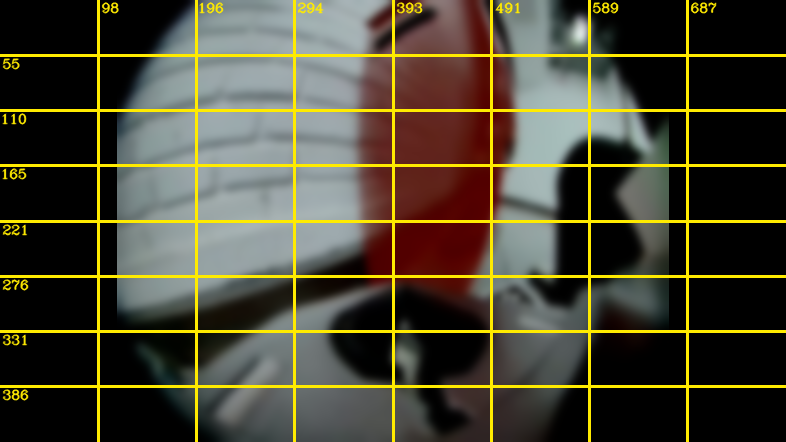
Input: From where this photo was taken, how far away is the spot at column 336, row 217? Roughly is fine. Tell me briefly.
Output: Somewhere near 9 in.
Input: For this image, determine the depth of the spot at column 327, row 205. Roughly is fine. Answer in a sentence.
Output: Its depth is about 8 in.
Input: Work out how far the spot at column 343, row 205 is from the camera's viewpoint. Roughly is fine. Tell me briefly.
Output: Estimated at 9 in.
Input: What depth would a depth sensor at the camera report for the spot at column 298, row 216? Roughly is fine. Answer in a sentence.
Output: The camera is 7 in from the spot at column 298, row 216.
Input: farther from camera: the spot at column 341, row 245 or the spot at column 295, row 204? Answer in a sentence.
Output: The spot at column 341, row 245 is more distant.
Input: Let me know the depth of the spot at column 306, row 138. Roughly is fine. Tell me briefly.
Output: Estimated at 6 in.
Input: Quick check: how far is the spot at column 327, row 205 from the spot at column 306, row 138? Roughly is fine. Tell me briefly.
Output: Around 5 in.
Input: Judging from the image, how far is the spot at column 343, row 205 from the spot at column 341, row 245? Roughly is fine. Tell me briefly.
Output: Around 3 in.
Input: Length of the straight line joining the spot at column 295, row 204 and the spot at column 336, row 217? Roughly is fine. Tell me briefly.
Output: Looks like 3 in.
